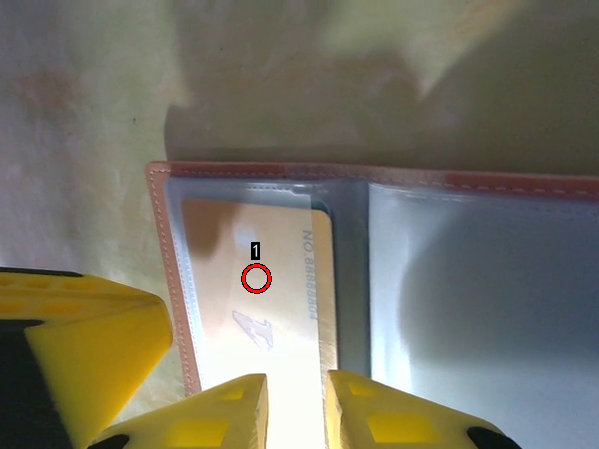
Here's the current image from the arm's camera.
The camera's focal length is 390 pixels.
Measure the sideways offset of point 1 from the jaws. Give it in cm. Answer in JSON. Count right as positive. {"right_cm": -1}
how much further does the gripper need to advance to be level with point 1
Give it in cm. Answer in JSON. {"value_cm": 3}
